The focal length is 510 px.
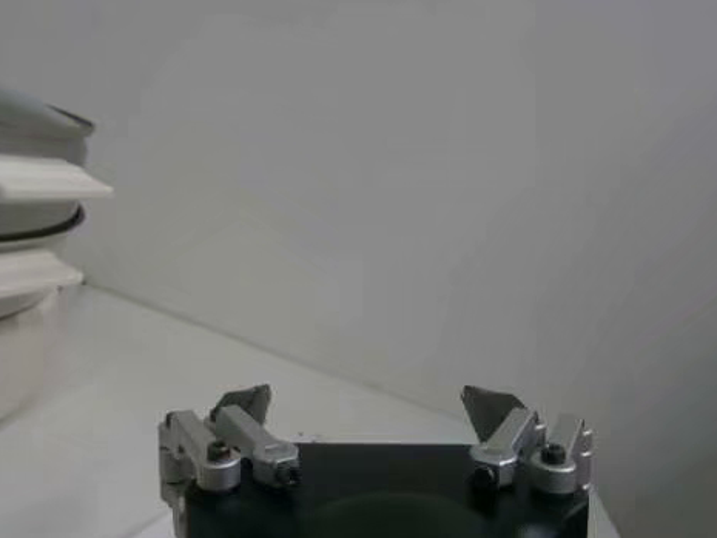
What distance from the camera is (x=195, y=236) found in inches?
24.25

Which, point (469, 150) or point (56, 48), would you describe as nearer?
point (469, 150)

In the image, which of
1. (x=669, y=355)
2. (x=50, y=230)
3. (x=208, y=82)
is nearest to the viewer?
(x=50, y=230)

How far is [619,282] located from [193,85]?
523 mm

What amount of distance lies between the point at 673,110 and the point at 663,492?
1.340ft

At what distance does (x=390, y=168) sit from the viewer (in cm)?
56.2

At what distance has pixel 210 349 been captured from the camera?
0.580 meters

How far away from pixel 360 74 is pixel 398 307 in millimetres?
262

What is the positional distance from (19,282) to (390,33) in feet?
1.401

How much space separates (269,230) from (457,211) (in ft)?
0.717

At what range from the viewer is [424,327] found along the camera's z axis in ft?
1.914

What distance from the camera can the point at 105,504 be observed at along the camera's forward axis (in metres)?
0.321

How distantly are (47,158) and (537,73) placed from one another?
448mm

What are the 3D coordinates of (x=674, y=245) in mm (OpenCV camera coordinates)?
(320, -23, 518)

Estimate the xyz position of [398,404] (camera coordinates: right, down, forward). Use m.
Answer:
(0.046, 0.157, 0.585)

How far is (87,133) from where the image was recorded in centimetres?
36.6

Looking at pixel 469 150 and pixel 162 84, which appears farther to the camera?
pixel 162 84

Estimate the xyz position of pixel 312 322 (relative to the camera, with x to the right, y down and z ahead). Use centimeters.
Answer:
(-5.6, 6.5, 60.8)

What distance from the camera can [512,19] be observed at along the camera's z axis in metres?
0.514

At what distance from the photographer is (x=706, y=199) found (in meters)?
0.506

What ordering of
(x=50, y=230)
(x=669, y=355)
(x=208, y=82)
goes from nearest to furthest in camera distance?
(x=50, y=230) < (x=669, y=355) < (x=208, y=82)

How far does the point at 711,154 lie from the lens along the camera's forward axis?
0.499 metres

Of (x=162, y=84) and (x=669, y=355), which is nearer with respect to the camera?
(x=669, y=355)
